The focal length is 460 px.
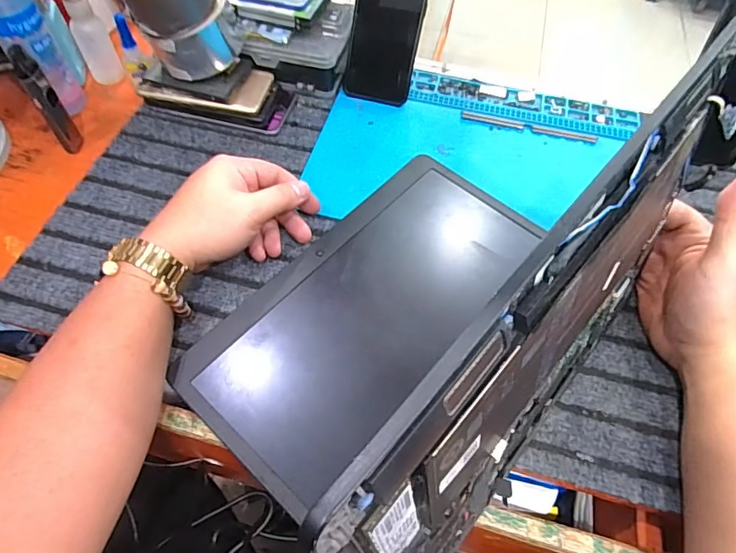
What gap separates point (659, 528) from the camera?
1.155 feet

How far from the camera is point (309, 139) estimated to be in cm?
52.0

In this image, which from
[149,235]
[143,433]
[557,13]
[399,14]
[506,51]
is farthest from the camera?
[557,13]

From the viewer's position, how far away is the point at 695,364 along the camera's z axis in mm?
339

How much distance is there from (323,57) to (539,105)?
0.859ft

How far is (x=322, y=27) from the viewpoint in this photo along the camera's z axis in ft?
1.745

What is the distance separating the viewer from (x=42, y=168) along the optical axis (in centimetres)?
49.0

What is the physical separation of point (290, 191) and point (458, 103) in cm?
27.4

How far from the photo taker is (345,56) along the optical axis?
21.63 inches

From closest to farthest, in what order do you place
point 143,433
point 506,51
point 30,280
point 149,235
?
point 143,433, point 149,235, point 30,280, point 506,51

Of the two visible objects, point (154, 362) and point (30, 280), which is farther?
point (30, 280)

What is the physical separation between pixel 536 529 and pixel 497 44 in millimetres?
2186

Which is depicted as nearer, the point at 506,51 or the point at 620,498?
the point at 620,498

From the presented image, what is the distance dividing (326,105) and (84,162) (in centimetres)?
27.7

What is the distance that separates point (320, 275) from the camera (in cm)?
41.3

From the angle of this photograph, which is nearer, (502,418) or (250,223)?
(502,418)

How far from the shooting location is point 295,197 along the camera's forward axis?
0.400 m

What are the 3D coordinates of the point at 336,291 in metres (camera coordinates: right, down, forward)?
(-0.029, 0.013, 0.409)

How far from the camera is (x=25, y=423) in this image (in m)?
0.276

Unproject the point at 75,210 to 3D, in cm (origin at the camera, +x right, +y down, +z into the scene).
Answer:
(-29.1, -6.5, 45.1)

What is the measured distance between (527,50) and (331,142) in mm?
2009

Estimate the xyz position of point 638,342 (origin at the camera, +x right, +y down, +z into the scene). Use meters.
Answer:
(0.231, 0.056, 0.406)

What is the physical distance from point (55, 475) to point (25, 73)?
0.365 meters
